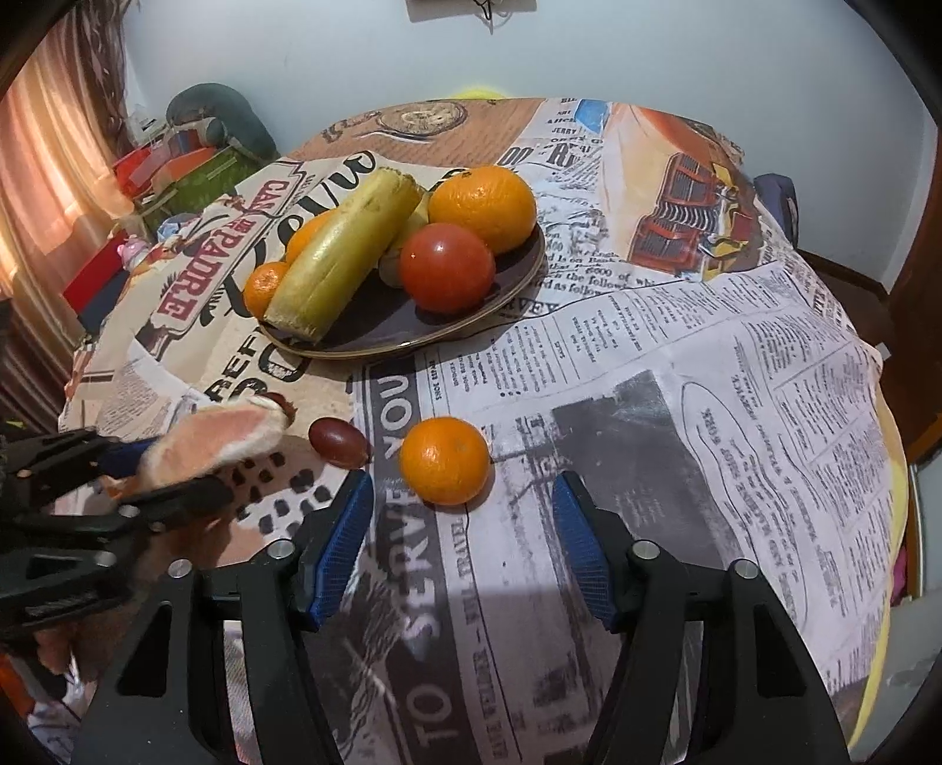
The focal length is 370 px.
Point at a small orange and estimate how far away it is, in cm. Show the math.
Location: (443, 455)
Opposite edges: (399, 461), (490, 461)
Apparent size = 490 − 399 = 91 px
Physical size ≈ 3.3 cm
Depth = focal length × physical size ÷ apparent size = 370 × 3.3 ÷ 91 = 13.4 cm
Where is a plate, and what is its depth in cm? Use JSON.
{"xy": [381, 322], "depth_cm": 20.2}
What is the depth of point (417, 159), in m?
0.37
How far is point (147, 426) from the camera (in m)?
0.18
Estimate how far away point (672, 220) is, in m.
0.23
